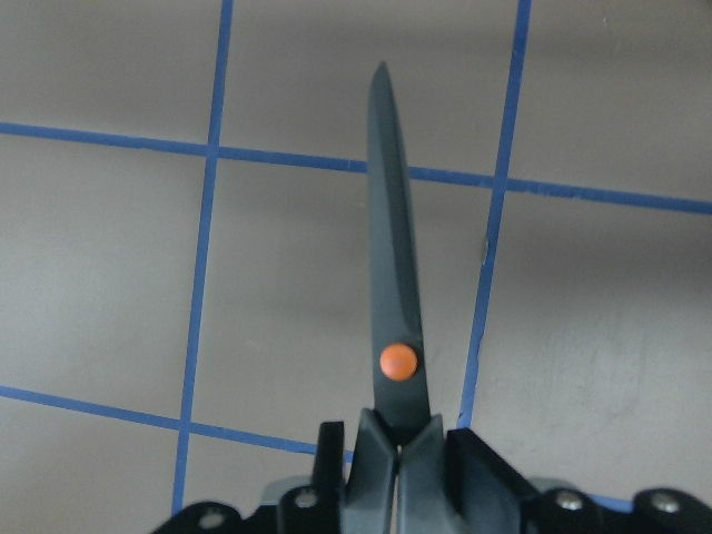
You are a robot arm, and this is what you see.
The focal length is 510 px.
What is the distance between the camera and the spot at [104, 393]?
The spot at [104, 393] sits 18.3 inches from the camera.
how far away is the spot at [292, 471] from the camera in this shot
The spot at [292, 471] sits 17.6 inches from the camera.
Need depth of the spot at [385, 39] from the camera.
Measured from the camera, the spot at [385, 39] is 16.3 inches away.
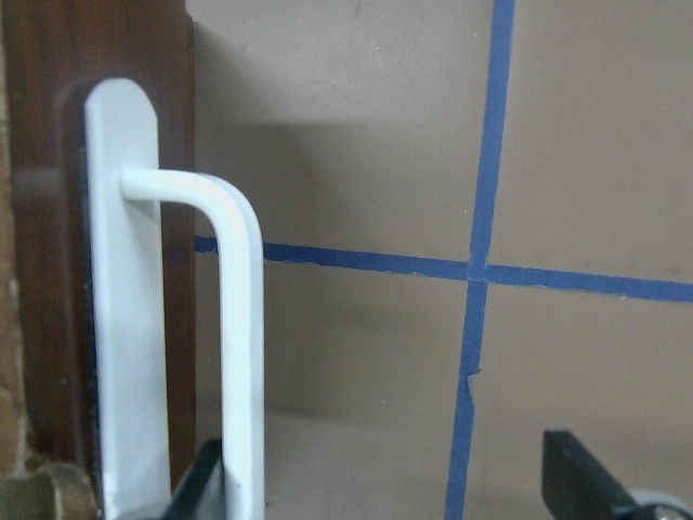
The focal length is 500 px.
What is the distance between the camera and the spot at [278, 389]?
The spot at [278, 389] sits 11.5 inches from the camera.
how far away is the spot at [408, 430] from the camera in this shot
The spot at [408, 430] sits 11.0 inches from the camera.
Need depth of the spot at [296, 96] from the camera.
Measured from the camera, the spot at [296, 96] is 10.6 inches away.
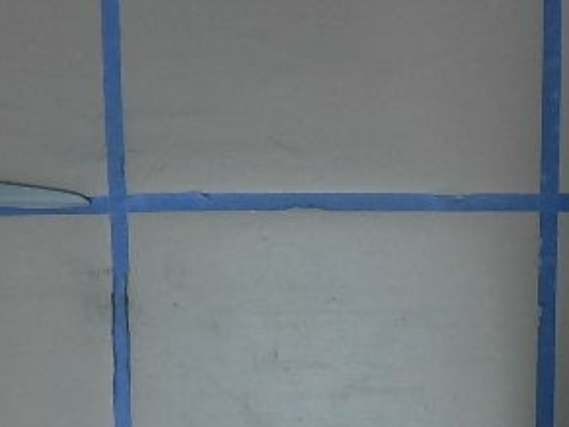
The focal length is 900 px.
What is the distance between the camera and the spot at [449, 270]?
The spot at [449, 270] sits 19.3 inches from the camera.
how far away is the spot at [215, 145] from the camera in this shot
The spot at [215, 145] sits 20.2 inches from the camera.
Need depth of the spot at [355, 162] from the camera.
Measured from the camera, the spot at [355, 162] is 19.6 inches away.
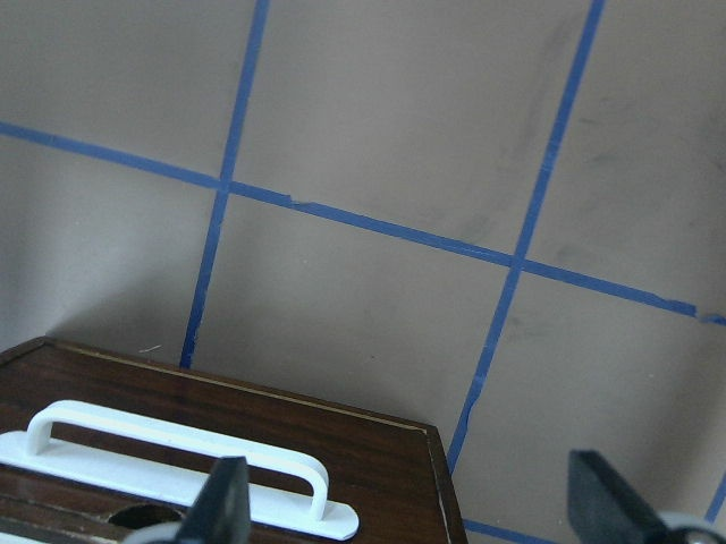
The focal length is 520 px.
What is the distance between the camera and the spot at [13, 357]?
The spot at [13, 357] sits 15.6 inches from the camera.
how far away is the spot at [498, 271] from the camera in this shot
The spot at [498, 271] sits 17.0 inches from the camera.
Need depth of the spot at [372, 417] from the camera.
Measured from the camera, the spot at [372, 417] is 17.4 inches away.
